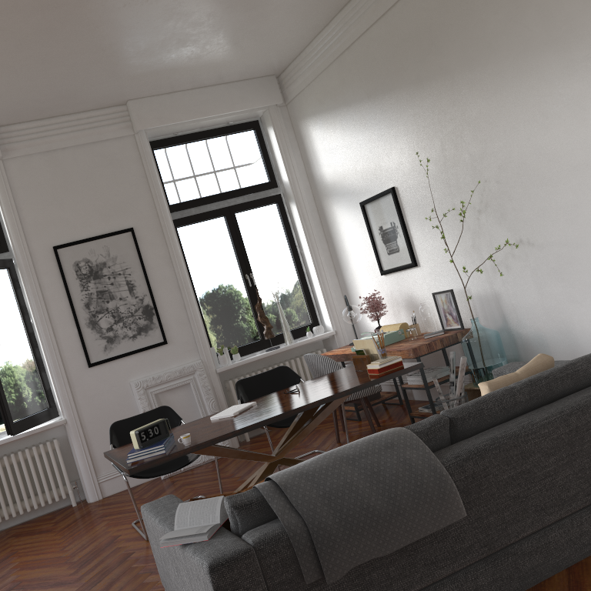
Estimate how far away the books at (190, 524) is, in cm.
290.6
